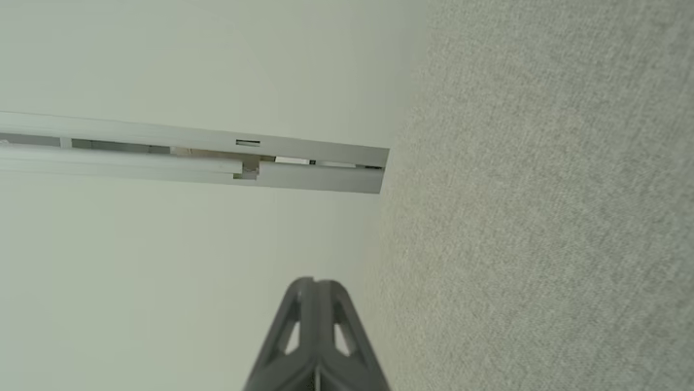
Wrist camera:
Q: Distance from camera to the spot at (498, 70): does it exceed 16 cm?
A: Yes.
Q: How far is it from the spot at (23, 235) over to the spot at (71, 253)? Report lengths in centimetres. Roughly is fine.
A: 7 cm.
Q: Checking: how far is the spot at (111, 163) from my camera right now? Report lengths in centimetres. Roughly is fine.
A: 64 cm.
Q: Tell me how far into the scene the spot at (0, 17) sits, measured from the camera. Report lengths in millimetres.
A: 558 mm.
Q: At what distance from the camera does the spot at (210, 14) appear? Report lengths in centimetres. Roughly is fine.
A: 61 cm.
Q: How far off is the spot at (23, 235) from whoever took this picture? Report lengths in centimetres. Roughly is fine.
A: 64 cm.
